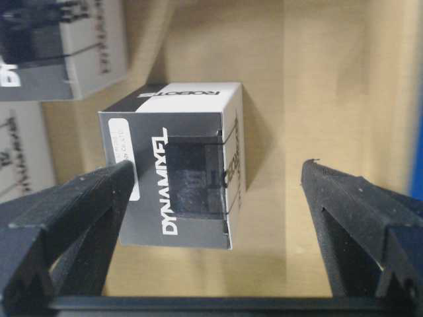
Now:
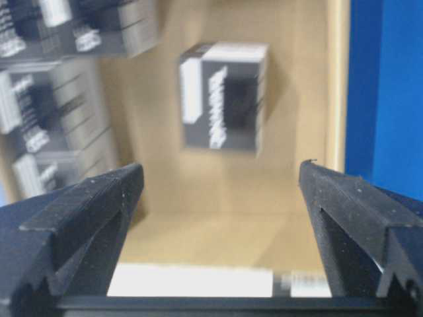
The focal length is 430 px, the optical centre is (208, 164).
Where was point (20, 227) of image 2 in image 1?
on the gripper
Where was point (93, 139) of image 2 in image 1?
hidden
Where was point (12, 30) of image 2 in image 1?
out of view
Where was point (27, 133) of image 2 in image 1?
out of view
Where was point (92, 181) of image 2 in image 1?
on the gripper
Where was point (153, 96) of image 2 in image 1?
hidden
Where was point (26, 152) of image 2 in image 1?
out of view
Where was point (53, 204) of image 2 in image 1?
on the gripper
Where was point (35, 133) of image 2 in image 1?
out of view
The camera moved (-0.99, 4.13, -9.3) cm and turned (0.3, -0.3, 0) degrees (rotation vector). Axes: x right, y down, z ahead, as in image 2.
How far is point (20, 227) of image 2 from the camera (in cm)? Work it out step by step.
In image 1: it moves with the camera, so can't triangulate
Depth by eye: about 9.1 cm
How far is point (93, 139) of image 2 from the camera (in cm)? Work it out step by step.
In image 1: hidden, so can't triangulate
Depth by eye: about 30.0 cm
